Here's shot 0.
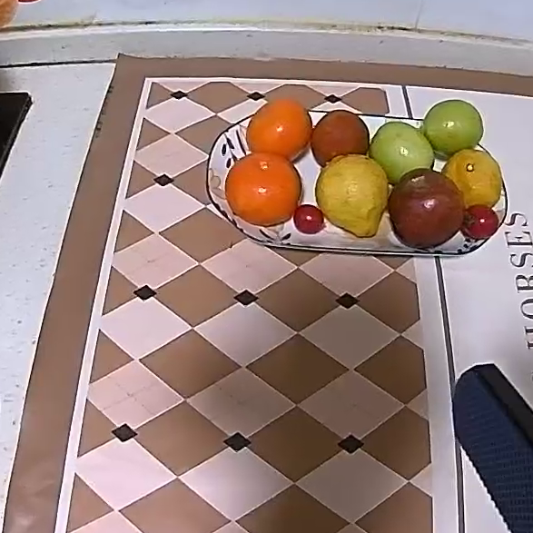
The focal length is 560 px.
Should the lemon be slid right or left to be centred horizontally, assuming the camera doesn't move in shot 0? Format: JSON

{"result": "left"}

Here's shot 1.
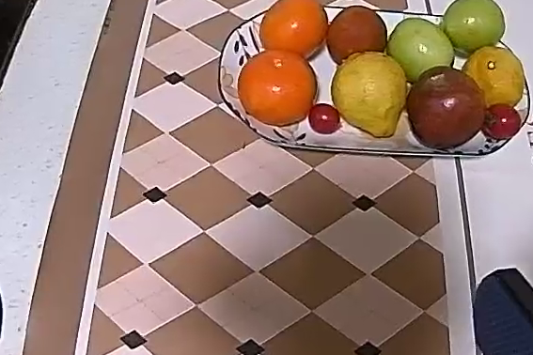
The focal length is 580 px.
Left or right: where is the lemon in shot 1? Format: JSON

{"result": "right"}

